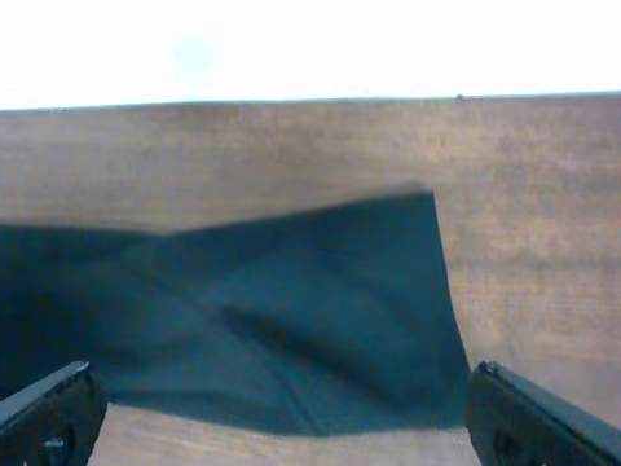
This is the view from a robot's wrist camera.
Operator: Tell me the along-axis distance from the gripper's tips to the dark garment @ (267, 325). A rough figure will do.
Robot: 12 cm
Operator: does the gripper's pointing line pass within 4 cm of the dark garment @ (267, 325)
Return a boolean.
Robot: false
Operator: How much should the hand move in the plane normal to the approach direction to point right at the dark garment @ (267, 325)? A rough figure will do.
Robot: 1 cm to the left and 8 cm down
